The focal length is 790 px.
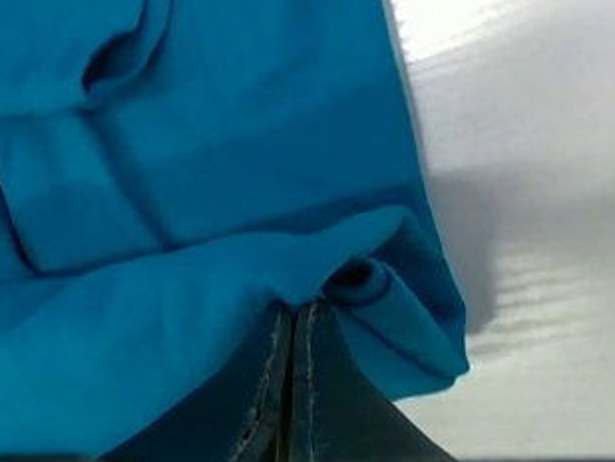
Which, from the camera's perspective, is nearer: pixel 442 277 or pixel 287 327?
pixel 287 327

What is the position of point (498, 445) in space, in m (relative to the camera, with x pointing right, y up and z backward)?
(0.053, -0.060, -0.219)

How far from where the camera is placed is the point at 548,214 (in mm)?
198

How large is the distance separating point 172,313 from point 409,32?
0.305ft

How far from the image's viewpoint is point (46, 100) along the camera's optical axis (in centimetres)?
22.1

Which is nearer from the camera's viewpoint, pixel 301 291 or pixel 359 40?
pixel 301 291

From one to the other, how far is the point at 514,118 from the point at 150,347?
0.103m

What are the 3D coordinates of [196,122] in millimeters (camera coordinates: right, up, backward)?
(-31, 31, -223)

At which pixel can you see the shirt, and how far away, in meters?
(84,134), 0.234 meters

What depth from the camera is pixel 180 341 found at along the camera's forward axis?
0.163 metres

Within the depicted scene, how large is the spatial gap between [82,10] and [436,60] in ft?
0.331

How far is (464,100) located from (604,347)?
0.239ft

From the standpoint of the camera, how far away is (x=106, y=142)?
0.235 metres

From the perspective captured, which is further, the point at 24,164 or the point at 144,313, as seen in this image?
the point at 24,164

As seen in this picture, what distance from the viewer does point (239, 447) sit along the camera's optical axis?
82mm

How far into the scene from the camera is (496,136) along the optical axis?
7.78 inches

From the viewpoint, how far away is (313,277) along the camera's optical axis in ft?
0.505

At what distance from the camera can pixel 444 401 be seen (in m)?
0.222
